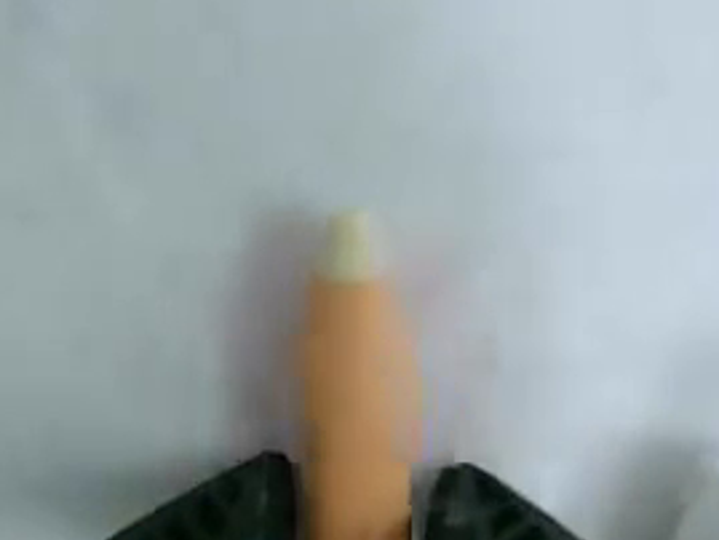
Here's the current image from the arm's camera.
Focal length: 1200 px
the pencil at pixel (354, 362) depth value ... 13.7 cm.
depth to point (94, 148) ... 12.9 cm.
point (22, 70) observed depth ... 12.5 cm.
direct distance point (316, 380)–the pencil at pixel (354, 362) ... 0.5 cm.
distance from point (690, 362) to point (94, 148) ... 7.6 cm.
